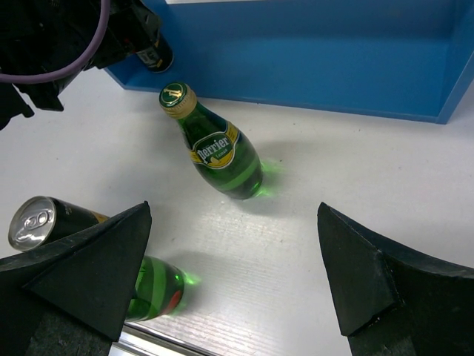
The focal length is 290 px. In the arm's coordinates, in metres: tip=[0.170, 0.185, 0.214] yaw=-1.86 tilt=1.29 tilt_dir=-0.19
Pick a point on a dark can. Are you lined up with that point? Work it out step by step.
Dark can: at (44, 223)
Going straight down, the gripper lands at: (298, 261)
Error right in the picture ≈ -0.212 m
Error up in the picture ≈ 0.023 m
Picture right, in the arm's axes = (cos(yaw), sin(yaw)) = (cos(-1.86), sin(-1.86)) = (-0.285, -0.958)
Picture up, in the arm's axes = (-sin(yaw), cos(yaw)) = (0.958, -0.285)
Move = error right × picture right + error up × picture up = -0.212 × (-0.285, -0.958) + 0.023 × (0.958, -0.285) = (0.082, 0.197) m
New position = tip + move = (0.170, 0.185) + (0.082, 0.197) = (0.252, 0.382) m
Distance to move = √(0.082² + 0.197²) = 0.213 m
Lined up (within 0.02 m)? 0.213 ≥ 0.02, so no
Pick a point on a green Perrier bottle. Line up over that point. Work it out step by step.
Green Perrier bottle: at (218, 152)
Going straight down, the gripper lands at: (298, 261)
Error right in the picture ≈ -0.051 m
Error up in the picture ≈ 0.089 m
Picture right, in the arm's axes = (cos(yaw), sin(yaw)) = (cos(-1.86), sin(-1.86)) = (-0.285, -0.958)
Picture up, in the arm's axes = (-sin(yaw), cos(yaw)) = (0.958, -0.285)
Move = error right × picture right + error up × picture up = -0.051 × (-0.285, -0.958) + 0.089 × (0.958, -0.285) = (0.100, 0.023) m
New position = tip + move = (0.170, 0.185) + (0.100, 0.023) = (0.270, 0.208) m
Distance to move = √(0.100² + 0.023²) = 0.103 m
Lined up to begin with (within 0.02 m)? 0.103 ≥ 0.02, so no
